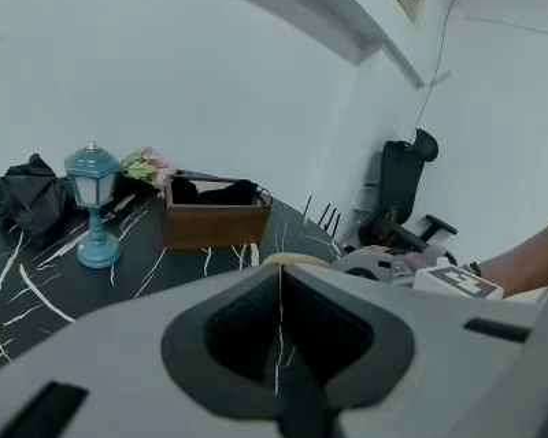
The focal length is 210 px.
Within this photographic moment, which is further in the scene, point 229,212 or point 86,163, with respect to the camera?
point 229,212

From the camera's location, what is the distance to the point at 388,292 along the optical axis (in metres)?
0.079

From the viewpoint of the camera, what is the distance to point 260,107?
0.672 meters

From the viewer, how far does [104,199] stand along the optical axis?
0.241 m

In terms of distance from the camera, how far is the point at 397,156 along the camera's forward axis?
42.29 inches

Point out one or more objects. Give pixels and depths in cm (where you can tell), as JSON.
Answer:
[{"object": "small blue lantern-style lamp", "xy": [95, 203], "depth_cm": 23.0}, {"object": "crumpled black bag", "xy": [30, 197]}]

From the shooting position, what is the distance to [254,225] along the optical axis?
16.72 inches

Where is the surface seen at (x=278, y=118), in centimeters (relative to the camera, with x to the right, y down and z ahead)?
(1.9, -39.3, 74.3)

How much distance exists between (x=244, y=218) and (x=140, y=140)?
1.398 feet

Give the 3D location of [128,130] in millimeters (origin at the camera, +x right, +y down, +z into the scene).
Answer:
(-426, -233, 485)

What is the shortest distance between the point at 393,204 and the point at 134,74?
55.39 inches

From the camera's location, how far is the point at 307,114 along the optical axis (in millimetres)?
808

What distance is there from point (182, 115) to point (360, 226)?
1.159 m

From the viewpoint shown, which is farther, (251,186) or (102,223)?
(251,186)

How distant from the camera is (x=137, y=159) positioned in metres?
0.438

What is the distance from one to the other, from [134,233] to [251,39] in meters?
0.648

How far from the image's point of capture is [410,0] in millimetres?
574

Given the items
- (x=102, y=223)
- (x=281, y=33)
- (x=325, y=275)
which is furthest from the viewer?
(x=281, y=33)
